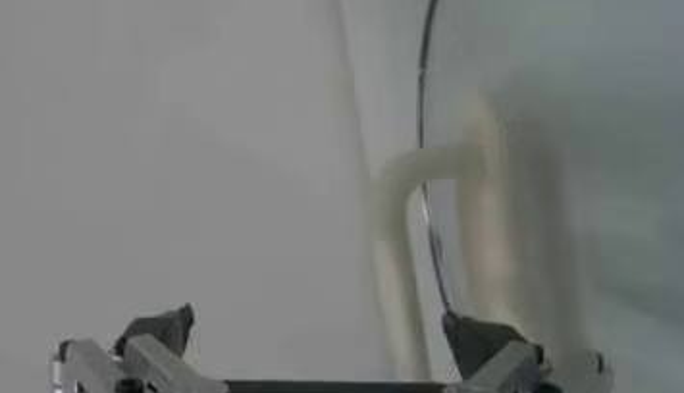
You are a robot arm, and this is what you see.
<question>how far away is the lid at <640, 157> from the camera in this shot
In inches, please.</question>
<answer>~7.8in.</answer>
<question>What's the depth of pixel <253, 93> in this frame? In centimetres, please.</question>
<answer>~52.9cm.</answer>
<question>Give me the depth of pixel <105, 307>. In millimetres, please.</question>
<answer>~536mm.</answer>
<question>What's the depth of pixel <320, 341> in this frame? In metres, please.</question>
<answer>~0.570m.</answer>
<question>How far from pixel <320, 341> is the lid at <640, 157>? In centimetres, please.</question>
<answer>~41.2cm.</answer>
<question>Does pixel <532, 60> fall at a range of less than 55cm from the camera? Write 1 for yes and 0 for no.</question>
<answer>1</answer>
